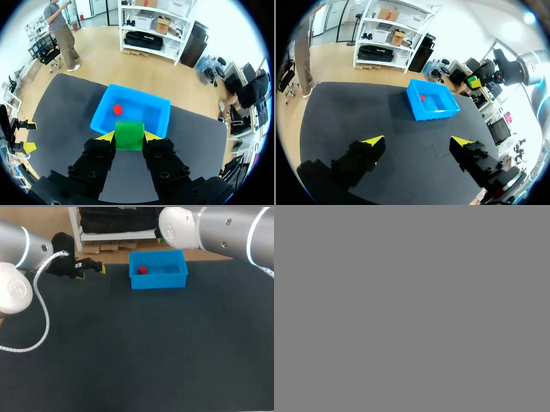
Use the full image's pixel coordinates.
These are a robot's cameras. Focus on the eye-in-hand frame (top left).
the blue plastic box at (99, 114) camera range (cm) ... 28
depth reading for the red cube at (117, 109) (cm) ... 31
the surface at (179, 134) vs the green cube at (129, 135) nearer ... green cube at (129, 135)
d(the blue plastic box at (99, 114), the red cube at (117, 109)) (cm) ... 7
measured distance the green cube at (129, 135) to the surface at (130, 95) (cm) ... 24
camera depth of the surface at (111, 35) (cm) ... 200
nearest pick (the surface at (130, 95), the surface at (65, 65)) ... surface at (130, 95)
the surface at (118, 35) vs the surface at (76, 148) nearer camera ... surface at (76, 148)
